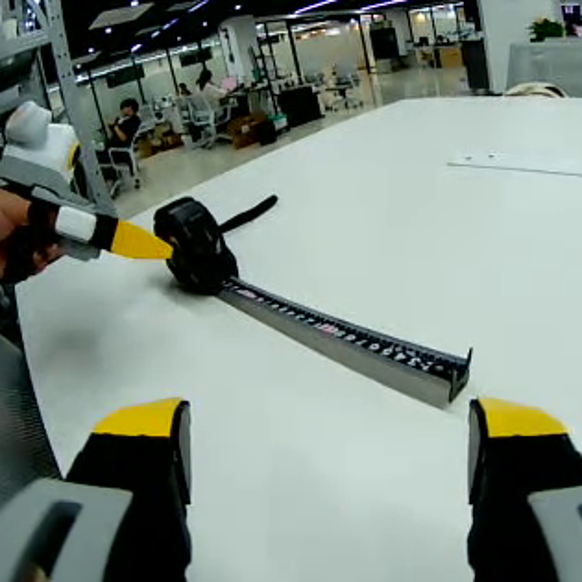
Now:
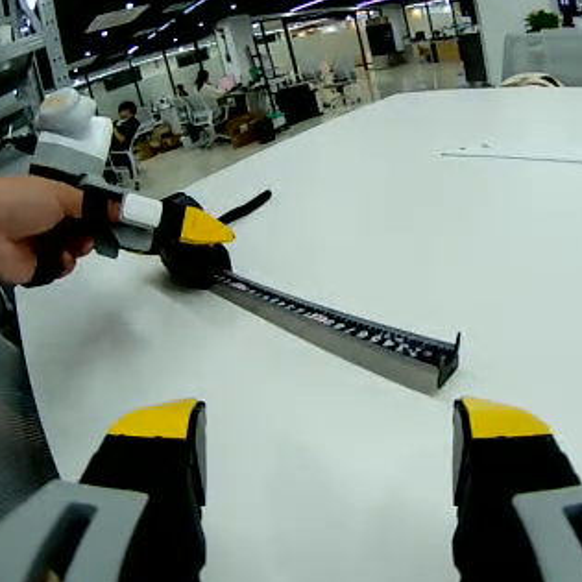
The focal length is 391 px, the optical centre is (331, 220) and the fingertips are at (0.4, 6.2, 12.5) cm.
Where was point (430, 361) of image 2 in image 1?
[441, 375]
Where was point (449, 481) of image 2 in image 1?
[464, 481]
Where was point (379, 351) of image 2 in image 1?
[390, 364]
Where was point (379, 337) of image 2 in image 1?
[391, 350]
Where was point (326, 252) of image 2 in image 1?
[333, 261]
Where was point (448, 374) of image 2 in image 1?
[458, 388]
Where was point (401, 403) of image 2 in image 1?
[412, 416]
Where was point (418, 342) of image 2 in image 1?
[430, 356]
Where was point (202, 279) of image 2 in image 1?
[208, 285]
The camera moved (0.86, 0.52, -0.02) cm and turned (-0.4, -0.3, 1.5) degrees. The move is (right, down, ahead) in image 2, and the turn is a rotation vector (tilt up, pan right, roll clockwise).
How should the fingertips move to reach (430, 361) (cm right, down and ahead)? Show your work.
In image 1: (441, 375)
Lens distortion: too large to triangulate
Depth by eye ~ 19.5 cm
Right of the camera ~ 5.3 cm
Down from the camera ~ 7.5 cm
From the fingertips = (right, down, depth) - fingertips = (5.3, 7.5, 19.5) - (0.4, 6.2, 12.5) = (4.9, 1.3, 7.0) cm
Between the fingers? no
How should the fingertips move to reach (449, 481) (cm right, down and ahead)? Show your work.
In image 1: (464, 481)
Lens distortion: too large to triangulate
Depth by eye ~ 14.2 cm
Right of the camera ~ 5.4 cm
Down from the camera ~ 11.8 cm
From the fingertips = (right, down, depth) - fingertips = (5.4, 11.8, 14.2) - (0.4, 6.2, 12.5) = (5.0, 5.6, 1.7) cm
Between the fingers? no
